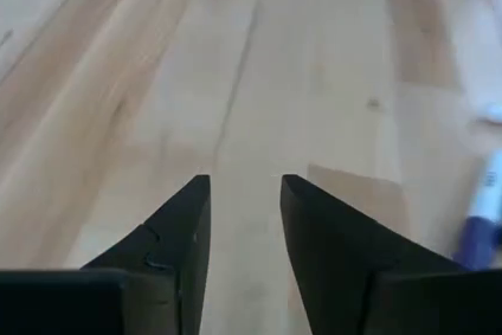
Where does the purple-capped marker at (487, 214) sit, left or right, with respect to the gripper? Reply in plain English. From what I can see, right.
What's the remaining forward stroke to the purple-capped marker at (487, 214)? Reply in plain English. Looks like 4.3 centimetres.
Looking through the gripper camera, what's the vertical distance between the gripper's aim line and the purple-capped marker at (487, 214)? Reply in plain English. That's 3.4 centimetres down, gripper frame.
